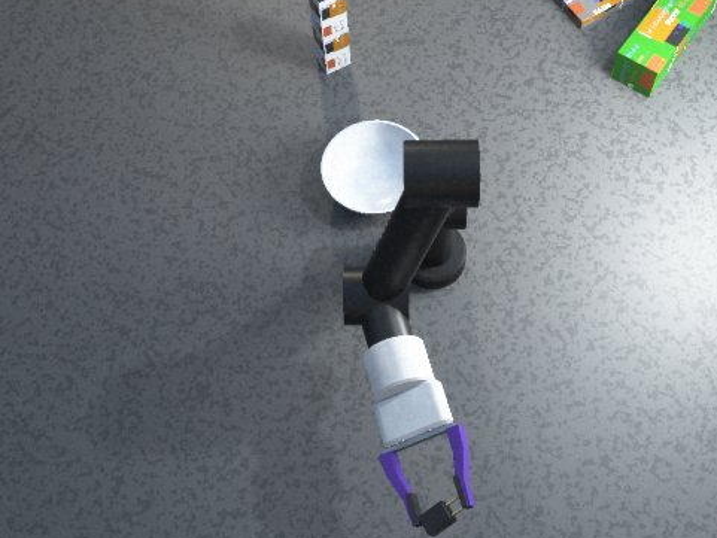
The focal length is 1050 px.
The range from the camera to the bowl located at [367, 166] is 5 feet.
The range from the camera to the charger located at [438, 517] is 4 feet.
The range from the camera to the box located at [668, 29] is 5 feet.
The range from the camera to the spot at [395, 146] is 5 feet.
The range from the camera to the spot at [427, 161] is 4 feet.
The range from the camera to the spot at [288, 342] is 5 feet.
